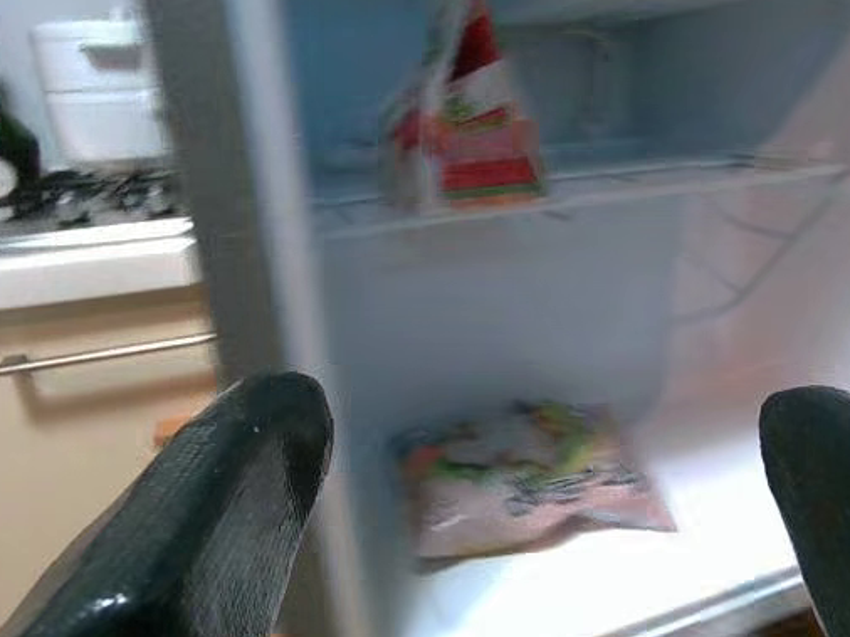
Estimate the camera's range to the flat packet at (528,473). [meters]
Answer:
Approximately 0.413 meters.
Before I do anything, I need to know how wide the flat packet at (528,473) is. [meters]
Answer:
Just about 0.147 meters.
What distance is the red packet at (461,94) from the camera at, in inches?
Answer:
About 12.7 inches from the camera.
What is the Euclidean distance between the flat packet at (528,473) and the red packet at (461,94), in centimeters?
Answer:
~21.9 centimeters
